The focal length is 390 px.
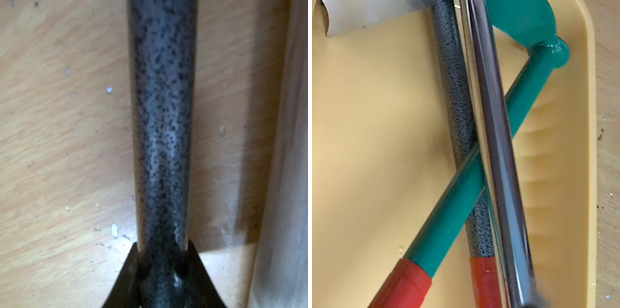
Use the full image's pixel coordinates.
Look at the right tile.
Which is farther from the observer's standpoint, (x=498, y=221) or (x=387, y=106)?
(x=387, y=106)

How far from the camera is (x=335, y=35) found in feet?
1.071

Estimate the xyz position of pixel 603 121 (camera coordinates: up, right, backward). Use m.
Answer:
(0.035, 0.130, -0.484)

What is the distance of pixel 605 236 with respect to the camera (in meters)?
0.461

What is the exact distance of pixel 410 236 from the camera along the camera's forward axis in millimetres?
346

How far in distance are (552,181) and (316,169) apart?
0.198 meters

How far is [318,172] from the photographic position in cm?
30.7

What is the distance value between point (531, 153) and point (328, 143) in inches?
7.34

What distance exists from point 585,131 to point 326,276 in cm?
23.5

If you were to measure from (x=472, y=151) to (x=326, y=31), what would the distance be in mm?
156

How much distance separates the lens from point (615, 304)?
0.454 metres

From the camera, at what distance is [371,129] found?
13.25 inches

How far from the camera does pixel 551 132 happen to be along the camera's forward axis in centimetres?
39.1

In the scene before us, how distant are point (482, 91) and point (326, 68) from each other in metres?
0.131

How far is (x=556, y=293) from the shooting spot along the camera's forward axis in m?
0.355

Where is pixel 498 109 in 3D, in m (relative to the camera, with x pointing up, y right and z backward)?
(0.031, 0.019, -0.303)

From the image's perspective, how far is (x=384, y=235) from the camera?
333mm

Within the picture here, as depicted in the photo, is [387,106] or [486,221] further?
[387,106]

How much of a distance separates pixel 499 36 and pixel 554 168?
13.8cm

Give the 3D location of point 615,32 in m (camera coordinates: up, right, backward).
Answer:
(0.132, 0.155, -0.517)

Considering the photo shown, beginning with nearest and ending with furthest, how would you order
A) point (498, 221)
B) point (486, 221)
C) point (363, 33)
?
point (498, 221)
point (486, 221)
point (363, 33)

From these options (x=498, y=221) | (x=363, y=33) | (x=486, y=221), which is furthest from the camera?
(x=363, y=33)
